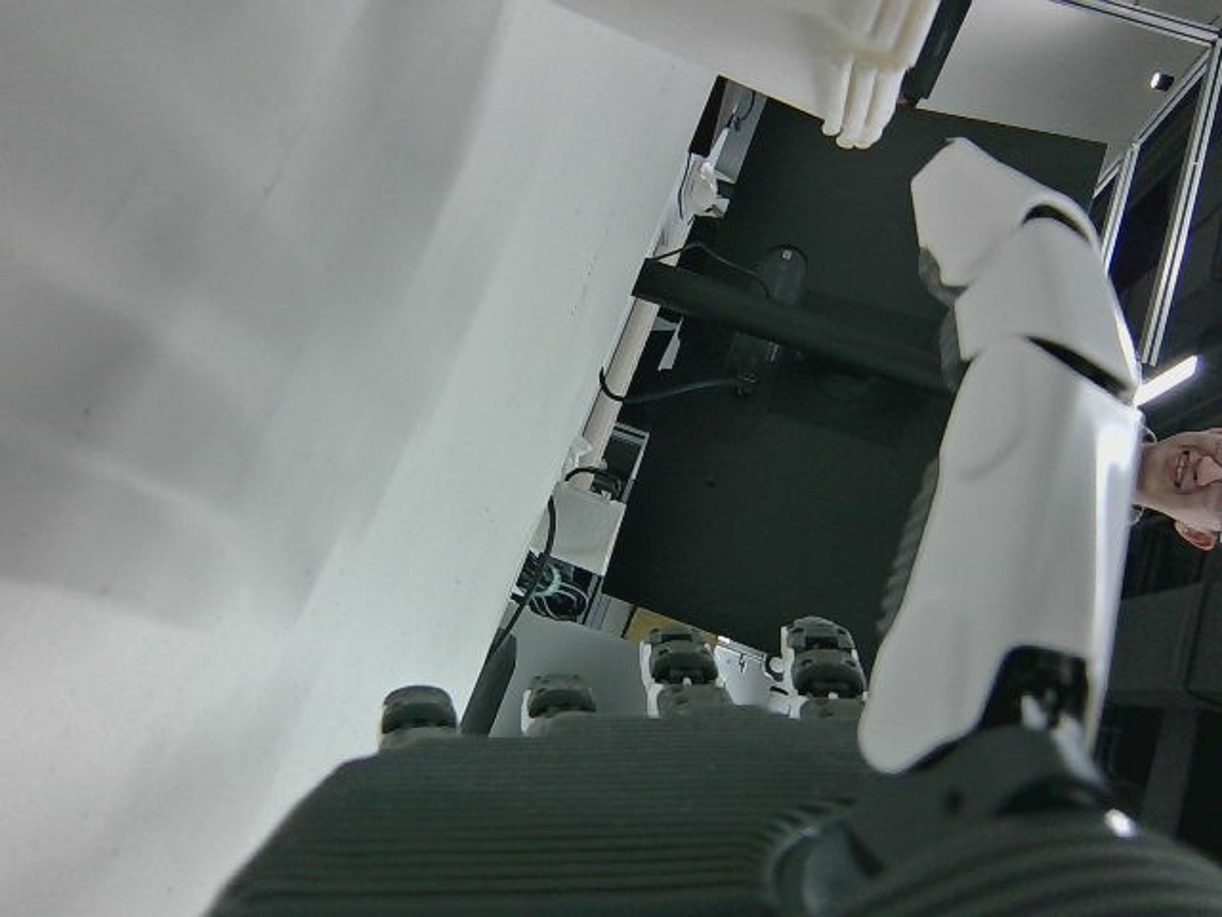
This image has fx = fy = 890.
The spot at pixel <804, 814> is 100 millimeters above the work surface.
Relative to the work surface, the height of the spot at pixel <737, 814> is 95 millimeters.
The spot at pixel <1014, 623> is 109 millimeters above the work surface.
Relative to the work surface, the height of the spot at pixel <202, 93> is 0 millimeters.
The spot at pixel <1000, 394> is 103 millimeters above the work surface.
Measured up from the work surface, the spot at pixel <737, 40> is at 55 millimeters.
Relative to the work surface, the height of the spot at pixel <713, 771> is 92 millimeters.
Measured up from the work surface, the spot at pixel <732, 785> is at 94 millimeters.
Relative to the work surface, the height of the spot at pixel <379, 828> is 65 millimeters.
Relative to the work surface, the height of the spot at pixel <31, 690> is 0 millimeters.
